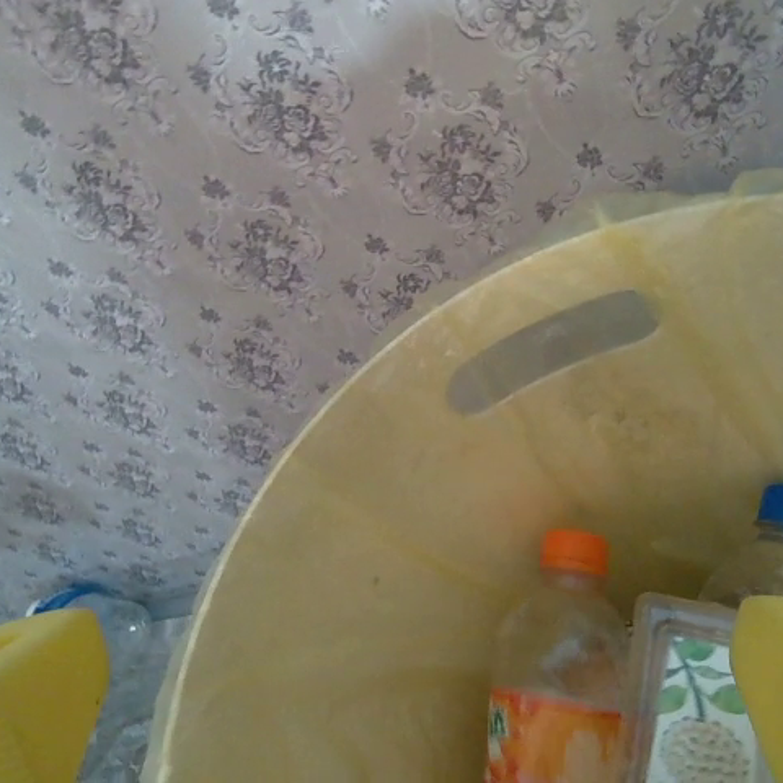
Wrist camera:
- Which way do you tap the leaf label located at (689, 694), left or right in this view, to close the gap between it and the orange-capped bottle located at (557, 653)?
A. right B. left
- B
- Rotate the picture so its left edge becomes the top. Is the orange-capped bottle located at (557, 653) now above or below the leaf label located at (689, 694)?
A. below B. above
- B
